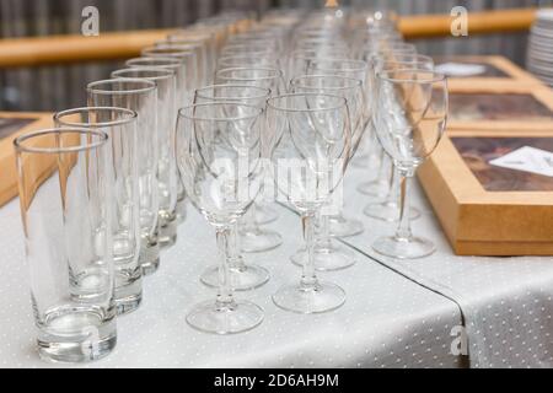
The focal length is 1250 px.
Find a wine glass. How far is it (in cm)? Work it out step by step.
Position in the image: (220, 193)
Edges: (218, 102), (225, 333)
Span in pixels = sqrt((225 - 218)^2 + (333 - 102)^2) = 231 px
Physical span ≈ 16.3 cm
Depth = focal length * physical span / span in pixels = 1250 * 16.3 / 231 = 88.2 cm
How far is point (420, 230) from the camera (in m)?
1.099
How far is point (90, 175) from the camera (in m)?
0.835
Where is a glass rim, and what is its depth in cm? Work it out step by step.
Position in the image: (58, 132)
Edges: (14, 144), (108, 138)
Span in pixels = sqrt((108 - 14)^2 + (144 - 138)^2) = 94 px
Physical span ≈ 6.3 cm
Depth = focal length * physical span / span in pixels = 1250 * 6.3 / 94 = 83.8 cm
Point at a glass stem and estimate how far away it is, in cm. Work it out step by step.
Position in the image: (224, 269)
Edges: (224, 227), (225, 307)
Span in pixels = sqrt((225 - 224)^2 + (307 - 227)^2) = 80 px
Physical span ≈ 5.9 cm
Depth = focal length * physical span / span in pixels = 1250 * 5.9 / 80 = 92.2 cm
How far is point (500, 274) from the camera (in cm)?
99.5
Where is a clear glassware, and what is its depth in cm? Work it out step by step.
Position in the image: (68, 241)
Edges: (60, 130), (78, 361)
Span in pixels = sqrt((78 - 60)^2 + (361 - 130)^2) = 232 px
Physical span ≈ 15.7 cm
Depth = focal length * physical span / span in pixels = 1250 * 15.7 / 232 = 84.6 cm
